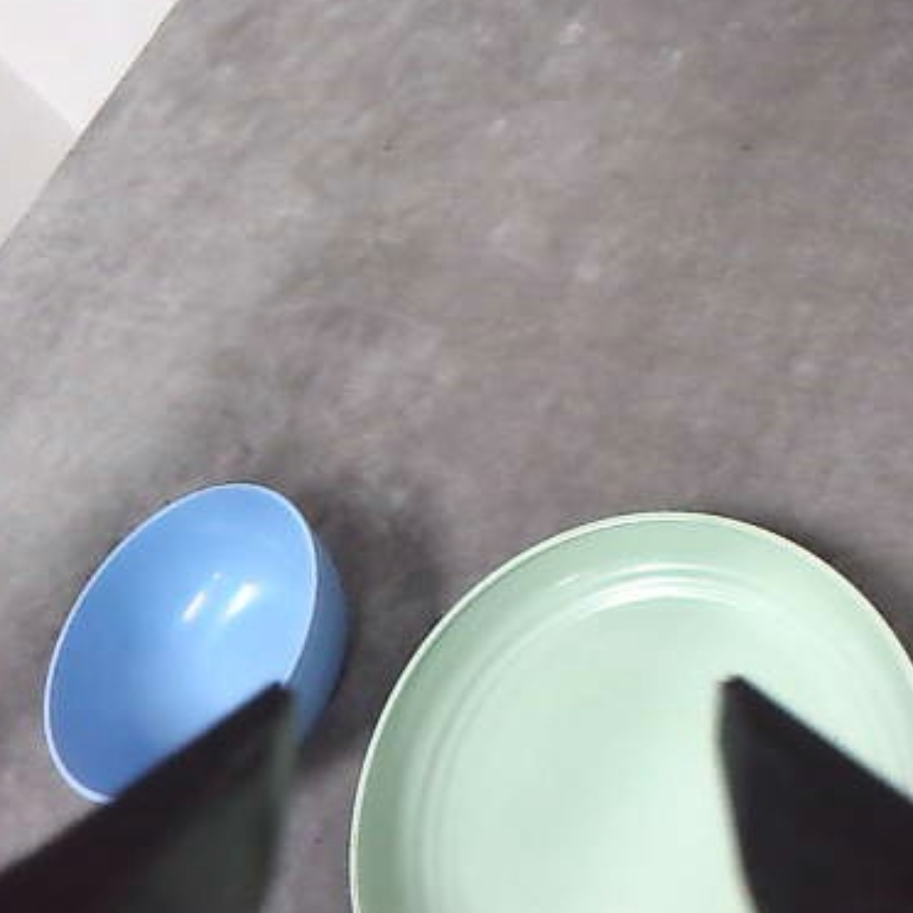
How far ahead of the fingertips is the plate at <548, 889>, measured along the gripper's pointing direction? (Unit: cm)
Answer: 18.2 cm
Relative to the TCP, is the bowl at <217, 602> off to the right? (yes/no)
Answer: no
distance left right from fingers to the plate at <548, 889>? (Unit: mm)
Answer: 15 mm to the right
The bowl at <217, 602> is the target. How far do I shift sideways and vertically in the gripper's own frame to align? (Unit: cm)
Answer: 12.9 cm to the left, 17.5 cm down
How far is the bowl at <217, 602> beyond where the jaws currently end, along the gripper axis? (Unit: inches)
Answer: 13.5 in
